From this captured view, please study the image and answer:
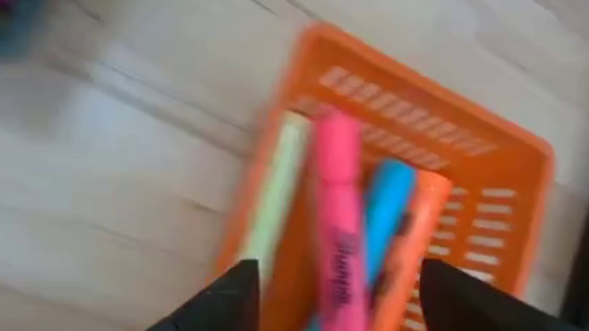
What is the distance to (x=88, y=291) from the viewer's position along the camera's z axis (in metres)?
0.165

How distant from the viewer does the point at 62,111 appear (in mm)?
167

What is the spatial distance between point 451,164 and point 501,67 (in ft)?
0.270

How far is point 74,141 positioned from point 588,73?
275 millimetres

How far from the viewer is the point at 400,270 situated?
19.8 centimetres

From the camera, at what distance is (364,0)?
8.51 inches

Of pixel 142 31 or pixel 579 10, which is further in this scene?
pixel 579 10

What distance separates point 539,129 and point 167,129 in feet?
0.649

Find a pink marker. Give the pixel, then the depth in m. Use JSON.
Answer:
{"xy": [336, 292], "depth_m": 0.169}

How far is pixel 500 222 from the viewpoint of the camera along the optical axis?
182 mm

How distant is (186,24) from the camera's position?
18.6 cm

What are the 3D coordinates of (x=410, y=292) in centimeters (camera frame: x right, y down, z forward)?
(5.2, 5.7, 19.9)

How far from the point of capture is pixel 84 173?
6.61 inches

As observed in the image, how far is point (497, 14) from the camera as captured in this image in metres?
0.244

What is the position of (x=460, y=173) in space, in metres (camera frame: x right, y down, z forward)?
(0.073, 0.004, 0.197)

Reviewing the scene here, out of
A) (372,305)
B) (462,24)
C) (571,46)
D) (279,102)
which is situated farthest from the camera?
(571,46)

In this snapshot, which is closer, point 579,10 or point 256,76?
point 256,76

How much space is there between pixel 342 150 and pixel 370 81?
28mm
